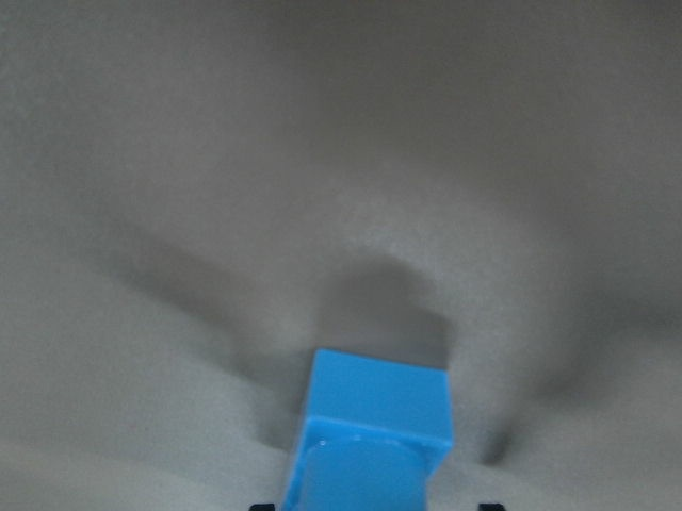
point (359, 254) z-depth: 101 mm
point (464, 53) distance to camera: 74 mm
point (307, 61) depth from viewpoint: 76 mm
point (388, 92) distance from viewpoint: 78 mm
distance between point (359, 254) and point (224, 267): 29 mm
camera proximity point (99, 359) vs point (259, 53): Point (259, 53)
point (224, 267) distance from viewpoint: 107 mm
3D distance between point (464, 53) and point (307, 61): 24 mm
